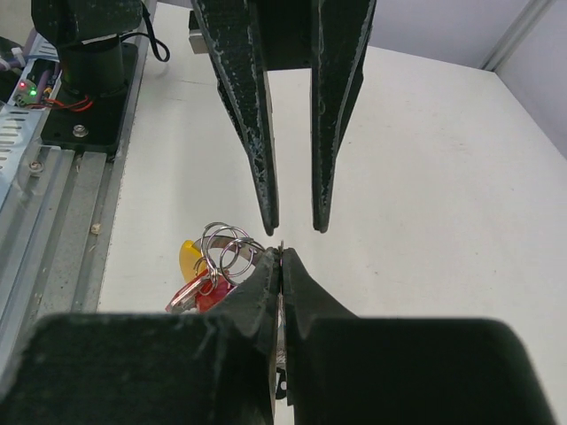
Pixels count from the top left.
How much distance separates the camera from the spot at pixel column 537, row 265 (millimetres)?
421 millimetres

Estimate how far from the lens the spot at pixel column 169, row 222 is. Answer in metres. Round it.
0.32 metres

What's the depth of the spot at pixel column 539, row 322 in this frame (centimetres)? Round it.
37 centimetres

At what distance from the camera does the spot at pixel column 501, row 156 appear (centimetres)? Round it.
55 centimetres

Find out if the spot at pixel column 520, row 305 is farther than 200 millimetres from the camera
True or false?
True

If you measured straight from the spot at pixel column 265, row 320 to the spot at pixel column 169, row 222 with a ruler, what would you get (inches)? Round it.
11 inches

